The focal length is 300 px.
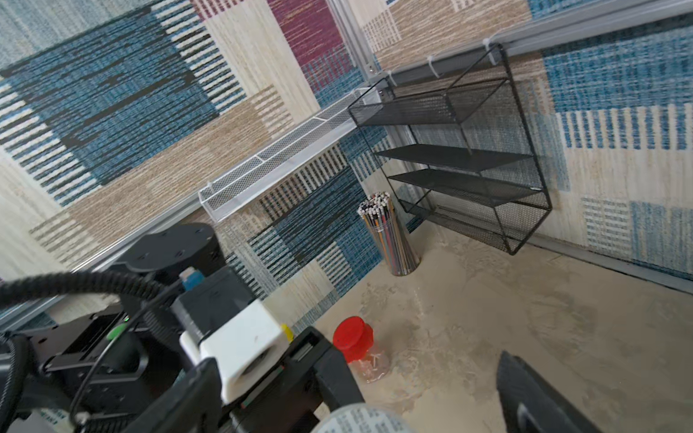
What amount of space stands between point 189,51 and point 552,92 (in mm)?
673

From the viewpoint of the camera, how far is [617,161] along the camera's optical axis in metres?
0.434

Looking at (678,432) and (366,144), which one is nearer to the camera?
(678,432)

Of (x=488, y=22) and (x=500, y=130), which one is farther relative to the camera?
(x=500, y=130)

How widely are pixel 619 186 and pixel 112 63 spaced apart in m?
0.894

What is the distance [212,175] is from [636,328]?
79.3 cm

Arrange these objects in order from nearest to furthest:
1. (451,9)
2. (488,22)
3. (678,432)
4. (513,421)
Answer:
(513,421), (678,432), (488,22), (451,9)

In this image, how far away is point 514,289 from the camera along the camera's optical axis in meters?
0.561

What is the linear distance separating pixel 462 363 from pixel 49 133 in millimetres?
810

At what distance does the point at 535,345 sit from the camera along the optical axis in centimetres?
46.8

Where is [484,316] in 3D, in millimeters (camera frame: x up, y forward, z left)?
(-170, 550, -254)

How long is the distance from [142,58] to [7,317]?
0.504m

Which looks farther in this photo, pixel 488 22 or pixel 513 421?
pixel 488 22

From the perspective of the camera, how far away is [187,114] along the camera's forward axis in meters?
0.643

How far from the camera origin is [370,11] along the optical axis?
2.149 ft

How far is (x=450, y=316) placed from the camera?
0.589 meters

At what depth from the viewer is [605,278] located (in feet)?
1.605

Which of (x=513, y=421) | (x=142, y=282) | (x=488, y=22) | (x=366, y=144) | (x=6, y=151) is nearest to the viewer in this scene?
(x=513, y=421)

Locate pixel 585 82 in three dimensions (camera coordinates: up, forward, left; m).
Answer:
(0.176, 0.405, -0.336)

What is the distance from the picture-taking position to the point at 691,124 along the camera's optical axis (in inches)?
13.40

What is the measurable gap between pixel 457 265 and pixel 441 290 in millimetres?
73

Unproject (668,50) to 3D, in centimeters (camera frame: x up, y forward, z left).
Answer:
(17.4, 31.7, -36.3)

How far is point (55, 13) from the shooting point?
1.732 feet
